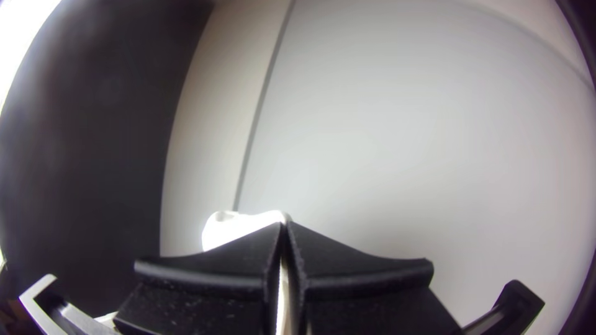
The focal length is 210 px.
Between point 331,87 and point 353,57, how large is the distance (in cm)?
12.5

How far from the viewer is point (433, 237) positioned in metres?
0.421

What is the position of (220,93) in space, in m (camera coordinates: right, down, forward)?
(-0.273, -0.344, 0.869)

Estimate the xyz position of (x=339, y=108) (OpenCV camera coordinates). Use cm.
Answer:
(16.5, -18.4, 58.7)

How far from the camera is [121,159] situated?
0.830m

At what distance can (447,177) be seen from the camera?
415 millimetres

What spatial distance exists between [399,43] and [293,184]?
1.810 feet

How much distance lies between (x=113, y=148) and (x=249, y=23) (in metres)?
0.876

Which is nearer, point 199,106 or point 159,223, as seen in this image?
point 199,106

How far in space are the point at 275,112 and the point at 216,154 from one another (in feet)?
1.024

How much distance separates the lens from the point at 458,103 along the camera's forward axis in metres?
0.397

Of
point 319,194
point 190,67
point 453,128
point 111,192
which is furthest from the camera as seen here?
point 190,67

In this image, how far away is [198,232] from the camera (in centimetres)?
91.1

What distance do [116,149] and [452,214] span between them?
129.9 cm

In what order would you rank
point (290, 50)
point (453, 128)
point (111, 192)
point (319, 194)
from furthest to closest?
point (111, 192) > point (290, 50) > point (319, 194) > point (453, 128)

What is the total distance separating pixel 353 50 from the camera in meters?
0.567

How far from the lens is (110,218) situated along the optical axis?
0.796 meters

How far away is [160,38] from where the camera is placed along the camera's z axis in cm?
80.8

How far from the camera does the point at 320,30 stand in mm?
633

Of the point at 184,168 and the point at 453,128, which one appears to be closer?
the point at 453,128

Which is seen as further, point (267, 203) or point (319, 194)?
point (267, 203)

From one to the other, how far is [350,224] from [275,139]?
36.0cm

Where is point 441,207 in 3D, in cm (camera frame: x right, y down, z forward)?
(39.1, 8.9, 41.9)
